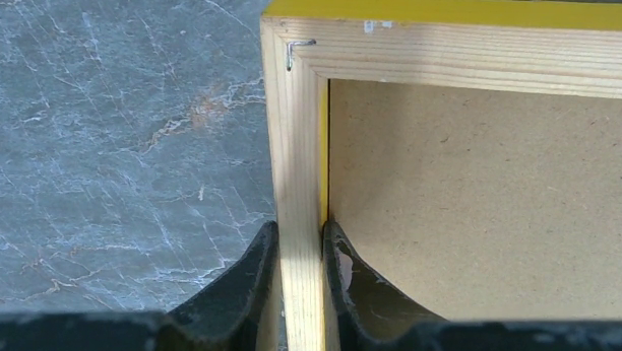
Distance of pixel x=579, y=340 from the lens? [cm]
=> 3.3 centimeters.
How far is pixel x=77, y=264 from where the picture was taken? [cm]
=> 21.4 centimeters.
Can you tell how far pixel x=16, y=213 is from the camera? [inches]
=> 7.9 inches.
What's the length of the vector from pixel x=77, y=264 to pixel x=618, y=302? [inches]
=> 9.1 inches.
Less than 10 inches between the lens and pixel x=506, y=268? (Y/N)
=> Y.
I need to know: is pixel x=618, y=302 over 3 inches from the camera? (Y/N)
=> Y.
